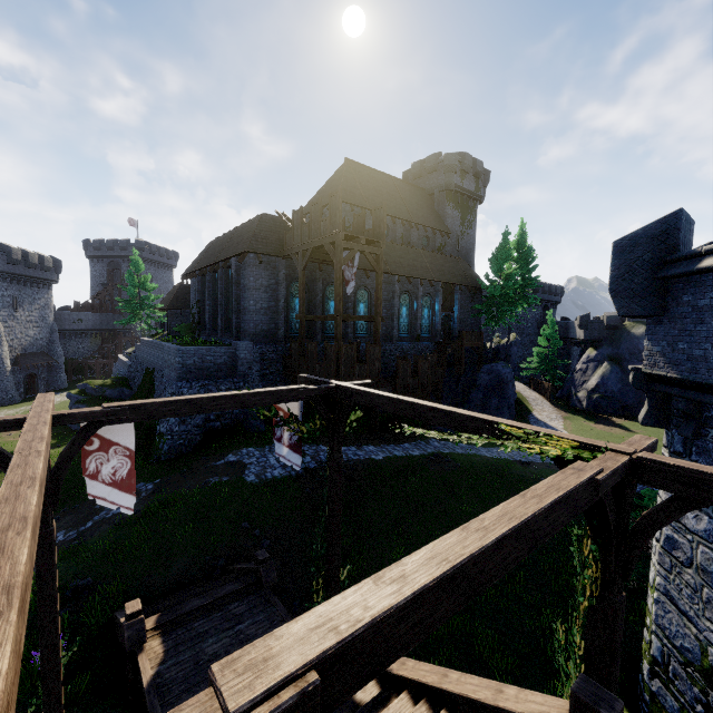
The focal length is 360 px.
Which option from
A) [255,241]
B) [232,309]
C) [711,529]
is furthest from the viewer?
[232,309]

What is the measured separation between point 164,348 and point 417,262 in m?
22.7

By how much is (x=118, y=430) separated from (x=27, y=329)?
49.8m

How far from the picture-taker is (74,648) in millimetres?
6379

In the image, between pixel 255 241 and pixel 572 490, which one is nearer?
pixel 572 490

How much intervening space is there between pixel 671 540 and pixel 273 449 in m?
14.7

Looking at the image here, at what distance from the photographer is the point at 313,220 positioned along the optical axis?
2059 cm

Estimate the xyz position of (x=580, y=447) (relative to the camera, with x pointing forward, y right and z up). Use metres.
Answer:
(4.73, 2.98, -1.20)

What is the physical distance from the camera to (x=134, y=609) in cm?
771

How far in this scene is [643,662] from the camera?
8.98m

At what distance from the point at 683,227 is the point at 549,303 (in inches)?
2532

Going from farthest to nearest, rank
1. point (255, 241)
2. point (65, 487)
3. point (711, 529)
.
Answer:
point (255, 241) > point (65, 487) > point (711, 529)

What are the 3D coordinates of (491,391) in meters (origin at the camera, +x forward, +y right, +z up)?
(34.88, 13.24, -3.43)

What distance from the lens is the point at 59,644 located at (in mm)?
5891

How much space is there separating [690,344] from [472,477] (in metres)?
14.0

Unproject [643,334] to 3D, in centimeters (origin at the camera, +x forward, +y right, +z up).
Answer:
(4138, 3329, 252)

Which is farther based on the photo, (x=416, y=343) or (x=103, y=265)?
(x=103, y=265)

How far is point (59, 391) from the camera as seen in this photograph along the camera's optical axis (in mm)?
44969

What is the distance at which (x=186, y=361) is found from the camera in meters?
20.4

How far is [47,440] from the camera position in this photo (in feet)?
14.8

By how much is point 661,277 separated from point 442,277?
1102 inches

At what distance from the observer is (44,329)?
45.1 meters

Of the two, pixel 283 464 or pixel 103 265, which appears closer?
pixel 283 464
